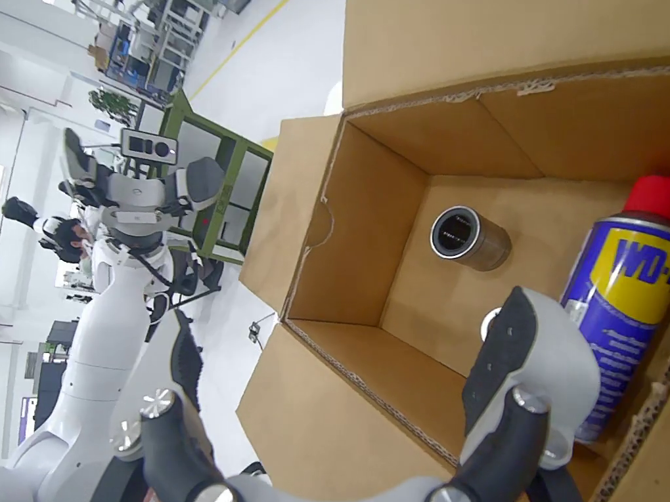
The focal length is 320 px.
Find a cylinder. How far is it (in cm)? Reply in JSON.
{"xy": [468, 239], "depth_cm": 28.3}
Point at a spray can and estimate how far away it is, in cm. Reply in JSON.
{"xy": [626, 291], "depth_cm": 19.3}
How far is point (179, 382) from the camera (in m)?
0.089
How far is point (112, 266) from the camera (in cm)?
40.6
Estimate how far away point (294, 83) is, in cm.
217.3
